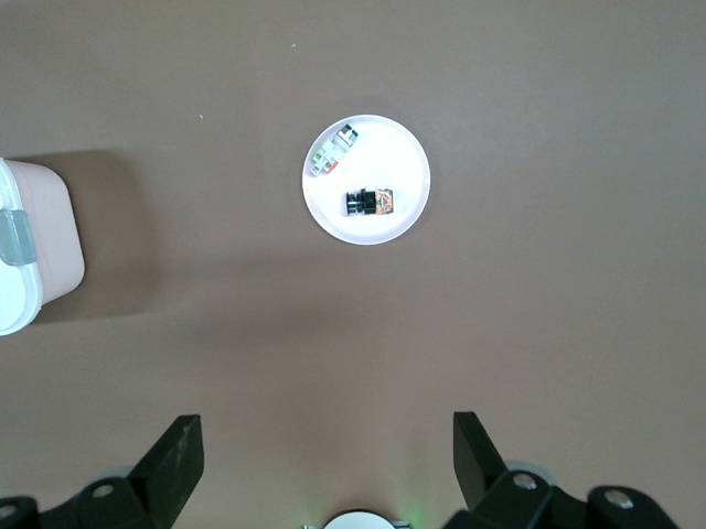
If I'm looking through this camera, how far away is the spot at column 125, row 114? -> Around 24.4 inches
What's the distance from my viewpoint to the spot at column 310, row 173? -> Around 24.3 inches
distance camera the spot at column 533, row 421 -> Around 27.5 inches
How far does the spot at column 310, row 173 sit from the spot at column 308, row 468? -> Around 19.3 inches
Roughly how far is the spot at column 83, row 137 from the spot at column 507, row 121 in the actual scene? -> Around 24.6 inches
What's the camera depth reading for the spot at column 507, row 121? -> Around 24.1 inches
